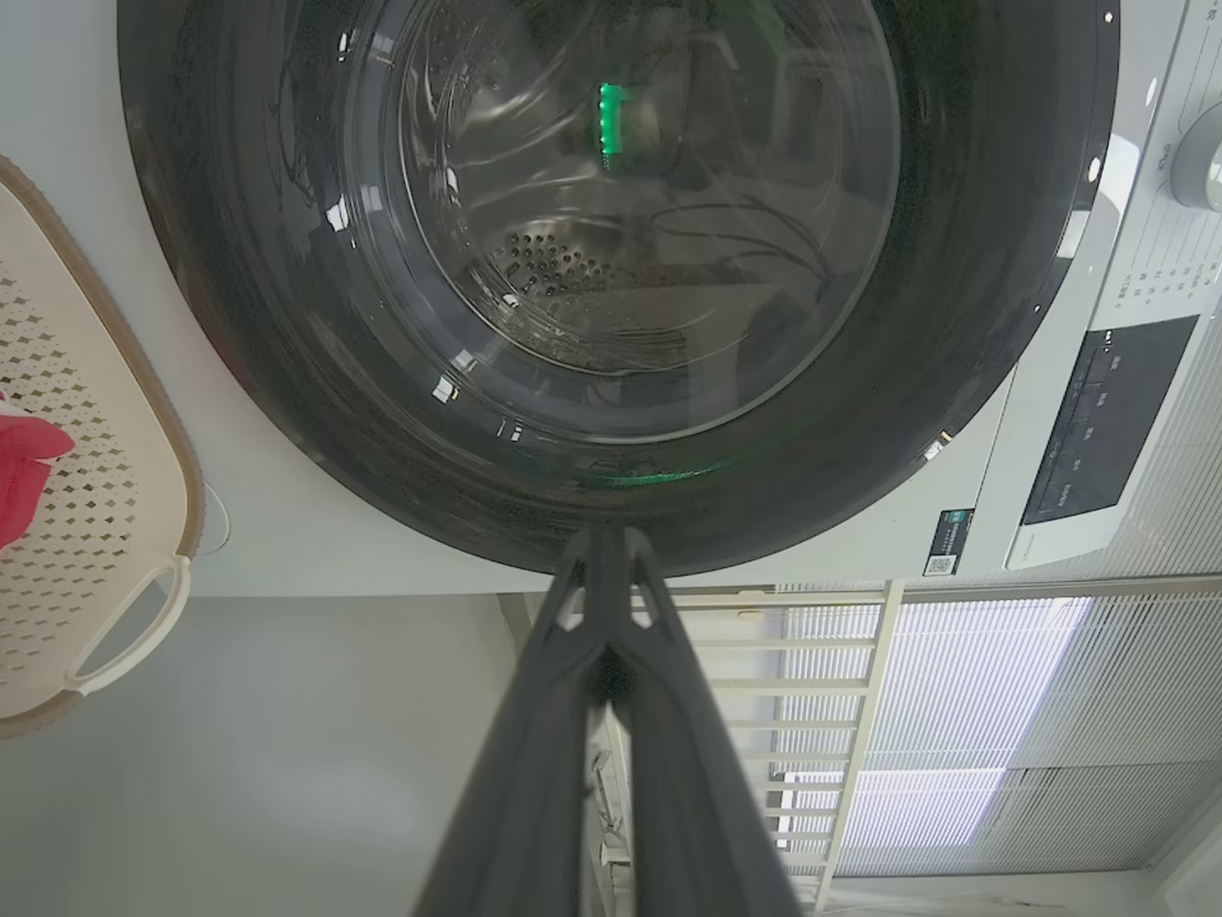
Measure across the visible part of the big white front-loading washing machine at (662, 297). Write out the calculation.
Actual size ≈ 62.7 cm
Opposite edges: (185, 297), (1217, 297)
Apparent size = 1217 - 185 = 1032 px
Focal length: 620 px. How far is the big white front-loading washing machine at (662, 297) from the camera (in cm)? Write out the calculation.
Distance from the camera = focal length * actual size / apparent size = 620 * 62.7 / 1032 = 37.7 cm
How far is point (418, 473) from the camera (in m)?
0.413
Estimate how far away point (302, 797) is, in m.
0.820
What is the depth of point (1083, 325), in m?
0.380
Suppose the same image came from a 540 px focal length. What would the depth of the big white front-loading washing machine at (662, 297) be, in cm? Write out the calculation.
Distance from the camera = focal length * actual size / apparent size = 540 * 62.7 / 1032 = 32.8 cm
